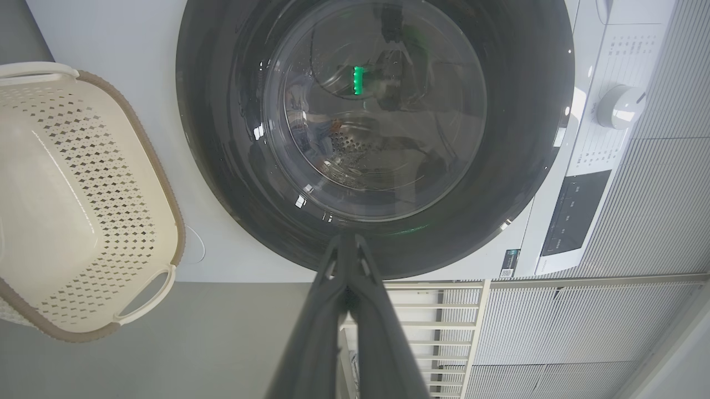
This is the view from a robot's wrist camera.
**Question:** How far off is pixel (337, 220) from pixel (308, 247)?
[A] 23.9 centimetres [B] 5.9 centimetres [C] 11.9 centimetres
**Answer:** [B] 5.9 centimetres

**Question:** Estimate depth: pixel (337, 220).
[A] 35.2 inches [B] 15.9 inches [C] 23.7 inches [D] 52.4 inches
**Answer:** [B] 15.9 inches

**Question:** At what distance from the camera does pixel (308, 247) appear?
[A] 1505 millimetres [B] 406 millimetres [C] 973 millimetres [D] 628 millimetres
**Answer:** [B] 406 millimetres

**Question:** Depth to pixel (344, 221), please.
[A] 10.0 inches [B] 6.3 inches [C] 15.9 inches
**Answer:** [C] 15.9 inches

